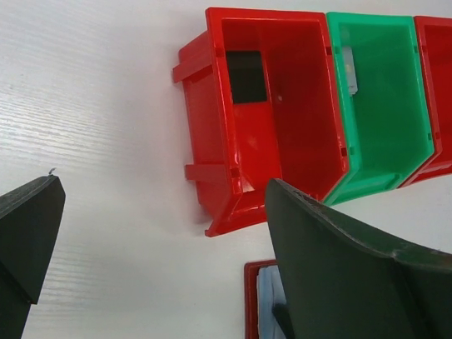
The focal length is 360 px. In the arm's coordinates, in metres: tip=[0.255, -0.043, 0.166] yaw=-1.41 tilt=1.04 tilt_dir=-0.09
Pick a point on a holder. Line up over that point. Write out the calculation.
Holder: at (253, 291)
Where the gripper would land: (92, 182)
Offset right in the image ≈ 0.157 m
Offset up in the image ≈ -0.104 m
Image right, in the arm's axes = (cos(yaw), sin(yaw)) = (cos(-1.41), sin(-1.41)) = (0.160, -0.987)
Image up, in the arm's axes = (-sin(yaw), cos(yaw)) = (0.987, 0.160)
Move = offset right × image right + offset up × image up = 0.157 × (0.160, -0.987) + (-0.104) × (0.987, 0.160) = (-0.078, -0.172) m
Goal = tip + move = (0.255, -0.043) + (-0.078, -0.172) = (0.177, -0.215) m
Distance to move = √((-0.078)² + (-0.172)²) = 0.189 m
Already lined up (within 0.02 m)? 0.189 ≥ 0.02, so no
